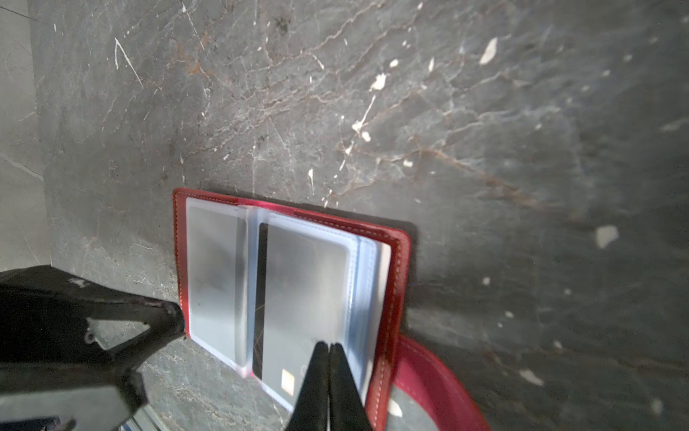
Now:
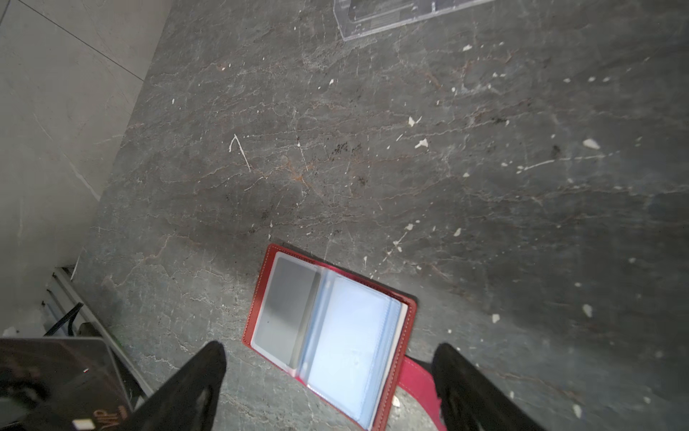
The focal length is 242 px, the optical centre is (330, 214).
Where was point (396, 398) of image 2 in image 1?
[395, 403]
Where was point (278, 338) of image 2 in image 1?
[214, 324]
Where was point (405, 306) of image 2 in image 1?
[386, 248]
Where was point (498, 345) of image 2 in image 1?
[617, 299]
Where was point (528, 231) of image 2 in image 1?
out of view
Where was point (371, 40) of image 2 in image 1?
out of view
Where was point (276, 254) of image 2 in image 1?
[186, 203]
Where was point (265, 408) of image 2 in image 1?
[229, 407]
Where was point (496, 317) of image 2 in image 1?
[609, 233]
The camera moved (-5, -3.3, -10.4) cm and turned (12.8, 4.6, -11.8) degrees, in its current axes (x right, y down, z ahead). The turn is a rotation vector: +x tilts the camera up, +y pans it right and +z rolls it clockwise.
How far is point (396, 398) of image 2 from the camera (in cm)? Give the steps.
Match in image 1: (395, 403)
Lens distortion: small, but non-square pixels can throw off triangulation
Estimated depth ≈ 19.1 cm
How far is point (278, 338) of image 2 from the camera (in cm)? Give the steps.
Match in image 1: (214, 324)
Lens distortion: small, but non-square pixels can throw off triangulation
Estimated depth ≈ 23.5 cm
